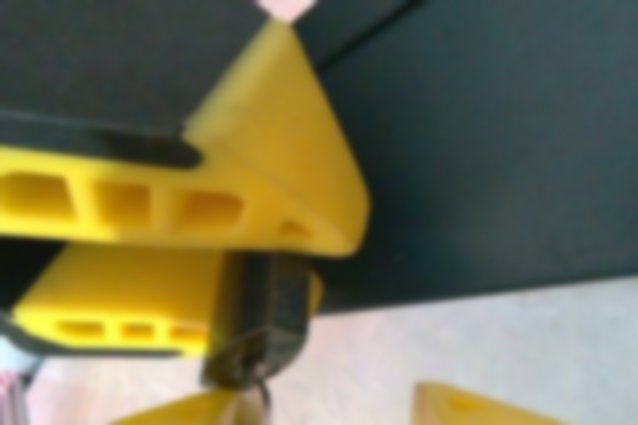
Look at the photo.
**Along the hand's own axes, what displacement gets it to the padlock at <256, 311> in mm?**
left: 12; up: 27; back: 5

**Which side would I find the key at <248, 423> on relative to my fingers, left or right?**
left

